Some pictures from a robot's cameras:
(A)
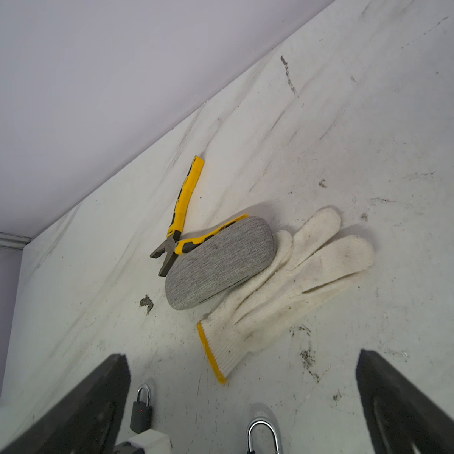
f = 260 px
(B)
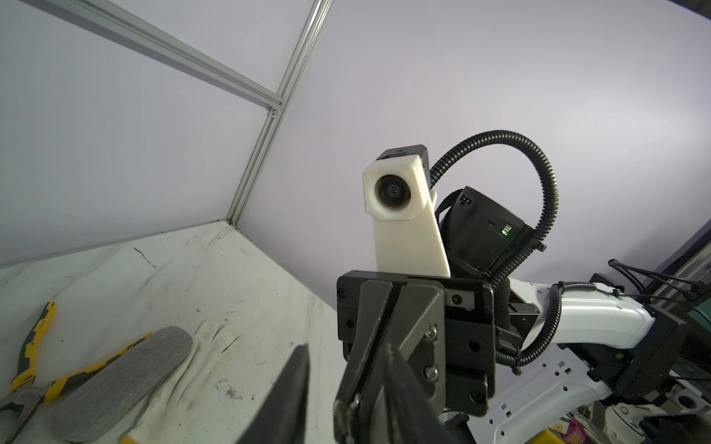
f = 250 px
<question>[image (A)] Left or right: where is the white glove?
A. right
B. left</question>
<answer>A</answer>
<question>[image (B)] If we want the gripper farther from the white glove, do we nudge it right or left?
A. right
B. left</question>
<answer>A</answer>
